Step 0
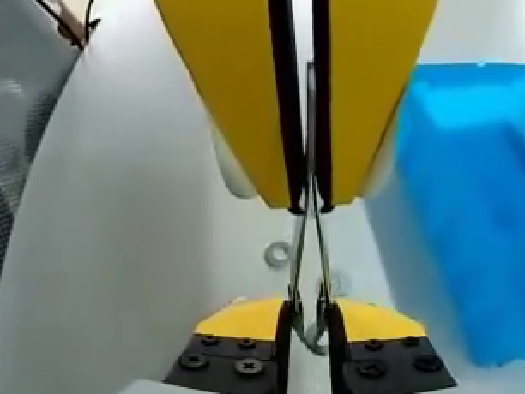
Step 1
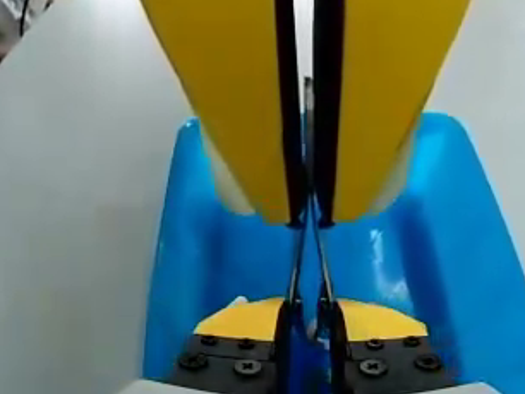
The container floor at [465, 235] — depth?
About 13.1cm.
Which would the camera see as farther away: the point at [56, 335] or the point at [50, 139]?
The point at [50, 139].
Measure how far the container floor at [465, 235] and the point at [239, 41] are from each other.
About 12.7cm.
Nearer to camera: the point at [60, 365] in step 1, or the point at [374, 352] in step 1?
The point at [374, 352] in step 1.
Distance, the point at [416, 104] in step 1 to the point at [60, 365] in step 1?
About 17.5cm.
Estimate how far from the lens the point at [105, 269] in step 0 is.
About 18.3cm.
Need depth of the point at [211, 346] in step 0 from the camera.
About 8.5cm.
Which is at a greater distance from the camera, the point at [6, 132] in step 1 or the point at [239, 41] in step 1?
The point at [6, 132] in step 1.
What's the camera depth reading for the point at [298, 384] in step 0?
About 14.6cm.
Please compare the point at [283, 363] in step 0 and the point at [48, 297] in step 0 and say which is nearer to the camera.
The point at [283, 363] in step 0.
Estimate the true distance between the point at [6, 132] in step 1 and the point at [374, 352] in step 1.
About 28.0cm.
